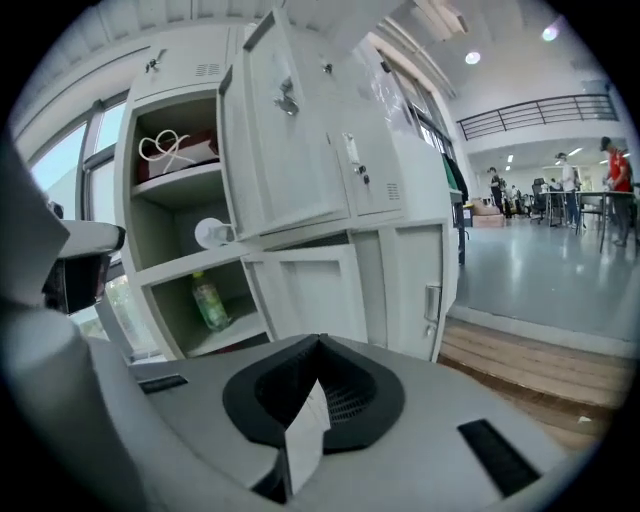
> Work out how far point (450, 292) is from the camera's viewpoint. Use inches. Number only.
29.8
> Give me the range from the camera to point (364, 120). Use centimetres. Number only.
44.1
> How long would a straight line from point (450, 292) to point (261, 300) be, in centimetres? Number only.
104.9
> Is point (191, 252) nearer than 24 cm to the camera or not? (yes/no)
no
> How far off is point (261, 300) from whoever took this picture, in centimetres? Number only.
32.3
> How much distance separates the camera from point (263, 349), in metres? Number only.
0.077
